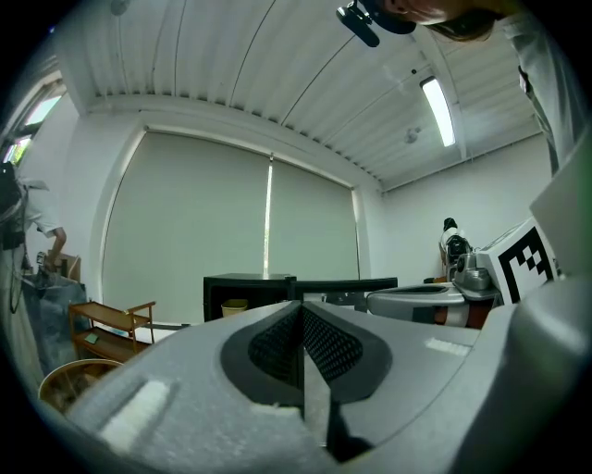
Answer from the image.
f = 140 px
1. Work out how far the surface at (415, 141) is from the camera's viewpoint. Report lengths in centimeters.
131.0
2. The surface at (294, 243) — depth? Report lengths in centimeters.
181.9
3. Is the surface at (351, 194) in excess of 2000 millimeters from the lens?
yes
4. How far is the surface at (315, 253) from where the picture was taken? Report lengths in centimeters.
198.1
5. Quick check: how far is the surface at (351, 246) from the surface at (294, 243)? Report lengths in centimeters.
118.6
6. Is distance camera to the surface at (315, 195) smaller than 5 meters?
yes
